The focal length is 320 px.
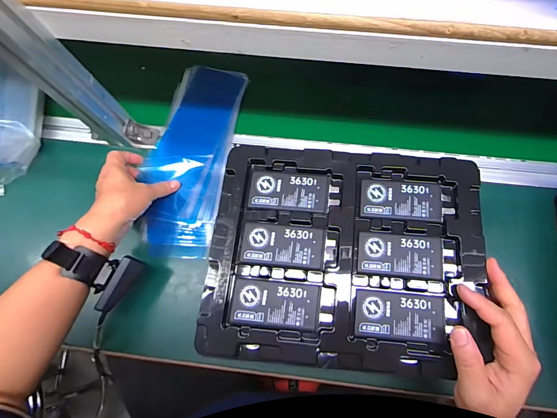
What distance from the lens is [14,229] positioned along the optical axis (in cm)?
56.4

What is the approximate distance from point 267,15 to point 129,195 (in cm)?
27.6

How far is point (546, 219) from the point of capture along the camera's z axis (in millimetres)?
435

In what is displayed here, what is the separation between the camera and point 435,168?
0.336m

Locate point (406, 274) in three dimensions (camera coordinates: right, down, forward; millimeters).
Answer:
(127, 65, 310)

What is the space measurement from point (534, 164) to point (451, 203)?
0.848ft

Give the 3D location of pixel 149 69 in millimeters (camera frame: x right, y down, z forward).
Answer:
(-224, -247, 603)

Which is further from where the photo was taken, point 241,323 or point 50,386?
point 50,386

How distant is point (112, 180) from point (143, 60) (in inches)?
10.65

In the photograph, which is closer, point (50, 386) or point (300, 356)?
point (300, 356)

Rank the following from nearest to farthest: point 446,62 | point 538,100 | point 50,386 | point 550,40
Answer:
point 550,40 → point 538,100 → point 446,62 → point 50,386

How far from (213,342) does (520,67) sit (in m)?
0.601

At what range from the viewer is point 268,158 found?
0.364m

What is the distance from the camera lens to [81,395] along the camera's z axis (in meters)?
1.016

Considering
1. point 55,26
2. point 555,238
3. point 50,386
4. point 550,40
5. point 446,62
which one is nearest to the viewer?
point 550,40

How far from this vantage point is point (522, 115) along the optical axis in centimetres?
53.5

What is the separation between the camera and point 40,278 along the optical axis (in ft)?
1.203

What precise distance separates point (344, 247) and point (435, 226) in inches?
3.86

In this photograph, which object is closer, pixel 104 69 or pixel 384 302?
pixel 384 302

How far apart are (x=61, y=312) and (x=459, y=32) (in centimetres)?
49.5

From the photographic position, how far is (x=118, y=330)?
18.69 inches

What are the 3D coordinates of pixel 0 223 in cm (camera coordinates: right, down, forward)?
(-42.7, 2.2, 55.5)

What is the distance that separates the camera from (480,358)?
25.6 cm
